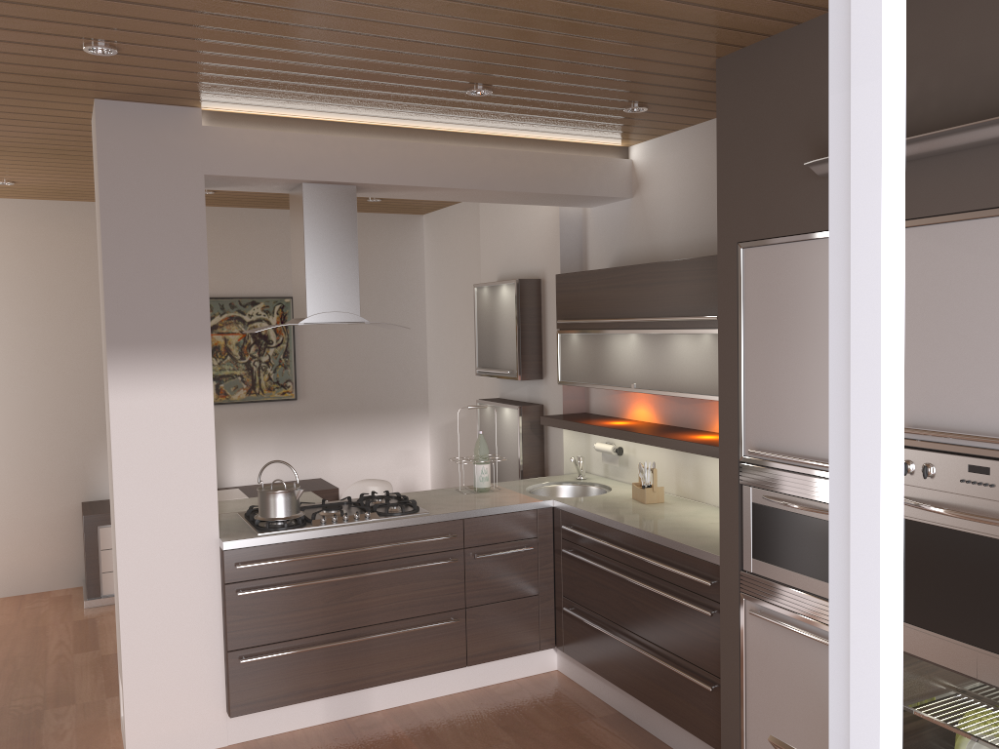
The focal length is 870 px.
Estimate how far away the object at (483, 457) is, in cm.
455.5
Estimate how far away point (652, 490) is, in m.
4.189
